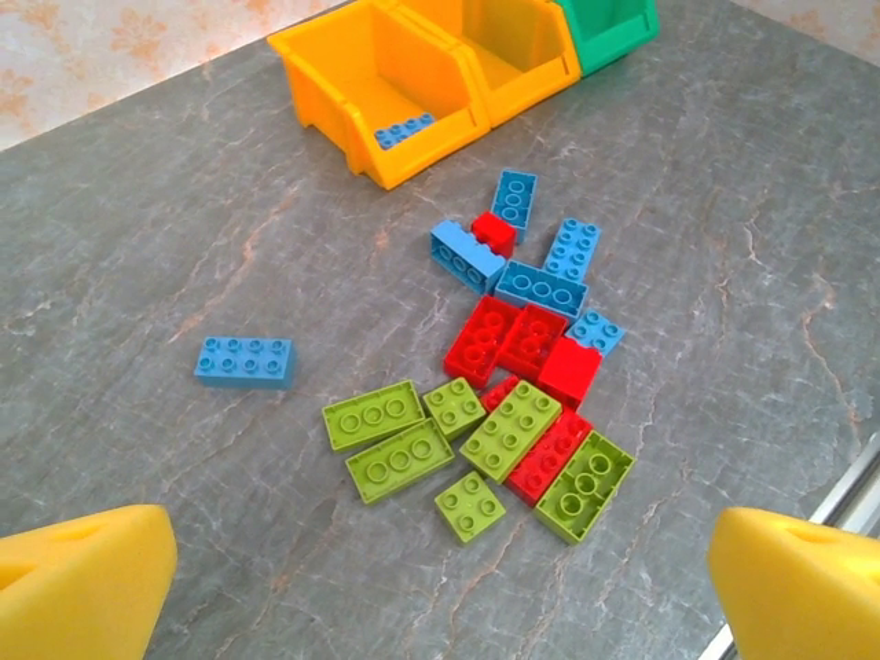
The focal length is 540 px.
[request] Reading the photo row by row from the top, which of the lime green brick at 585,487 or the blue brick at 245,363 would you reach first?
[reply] The blue brick.
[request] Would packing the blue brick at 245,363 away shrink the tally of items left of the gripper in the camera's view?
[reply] Yes.
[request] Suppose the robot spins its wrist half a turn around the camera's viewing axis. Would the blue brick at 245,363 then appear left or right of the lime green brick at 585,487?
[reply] Right.
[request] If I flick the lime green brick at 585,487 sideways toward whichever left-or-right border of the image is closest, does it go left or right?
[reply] Right.
